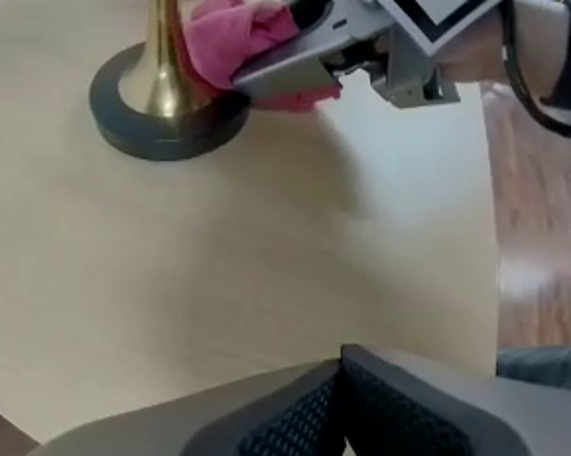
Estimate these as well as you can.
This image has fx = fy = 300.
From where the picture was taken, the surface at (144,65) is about 20 cm away.
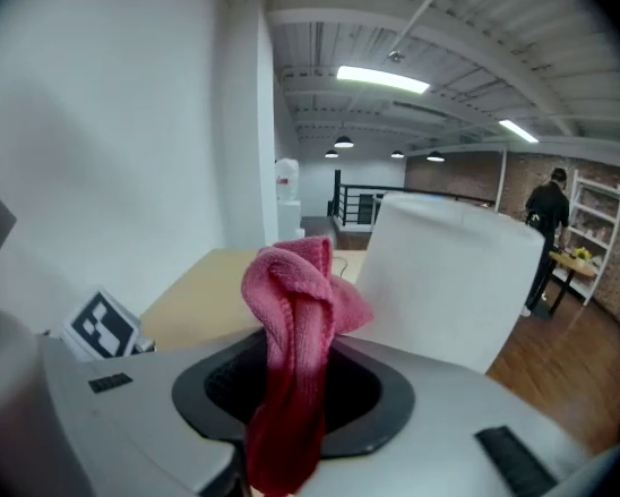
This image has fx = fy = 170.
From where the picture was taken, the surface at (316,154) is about 500 cm away.
